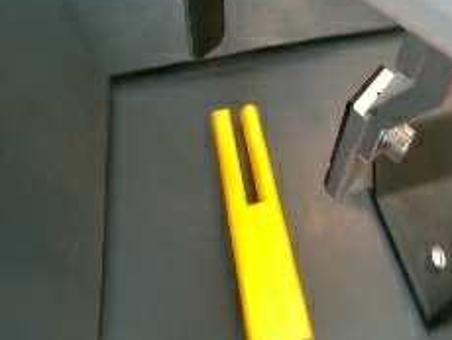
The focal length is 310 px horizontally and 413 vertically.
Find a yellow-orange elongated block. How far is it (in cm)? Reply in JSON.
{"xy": [274, 303], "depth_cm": 19.3}
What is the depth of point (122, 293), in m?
0.21
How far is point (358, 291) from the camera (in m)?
0.21
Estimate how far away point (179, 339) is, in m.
0.20
